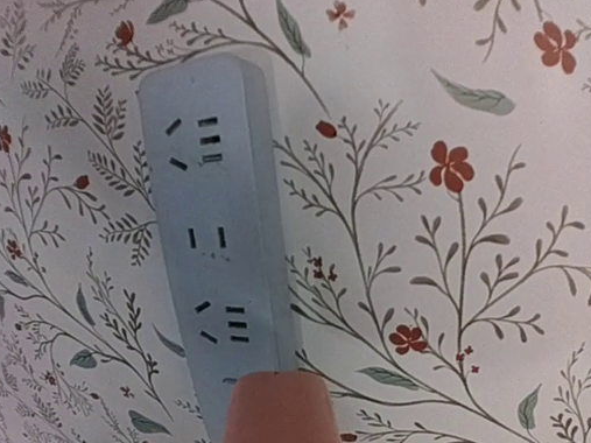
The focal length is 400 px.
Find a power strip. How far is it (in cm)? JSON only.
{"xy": [205, 106], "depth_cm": 12.6}
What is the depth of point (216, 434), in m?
0.182
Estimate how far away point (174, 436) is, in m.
0.238
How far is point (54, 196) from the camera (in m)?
0.200
